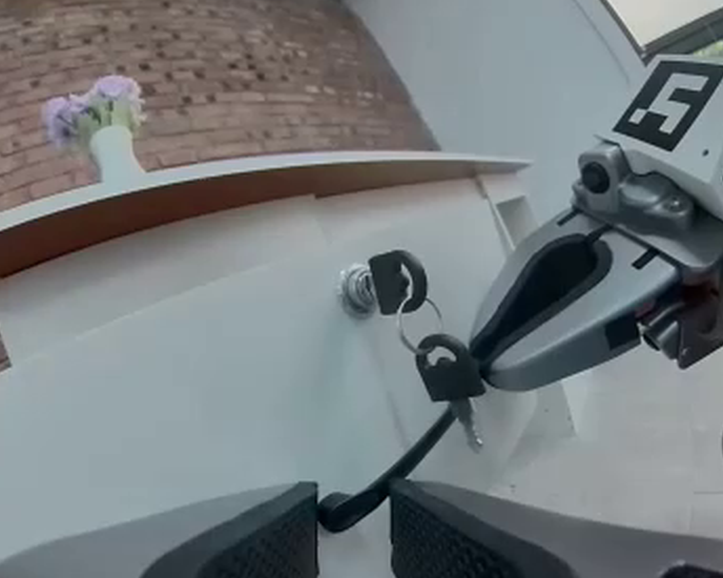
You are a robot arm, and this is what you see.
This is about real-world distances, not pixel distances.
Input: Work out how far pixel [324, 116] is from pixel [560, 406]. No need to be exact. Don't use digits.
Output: One hundred forty-two centimetres
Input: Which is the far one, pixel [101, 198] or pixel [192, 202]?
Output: Pixel [192, 202]
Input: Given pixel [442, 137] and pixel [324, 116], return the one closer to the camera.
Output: Pixel [324, 116]
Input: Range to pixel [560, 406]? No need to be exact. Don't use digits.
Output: Seventy-four centimetres
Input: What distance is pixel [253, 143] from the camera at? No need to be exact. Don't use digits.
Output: One hundred seven centimetres
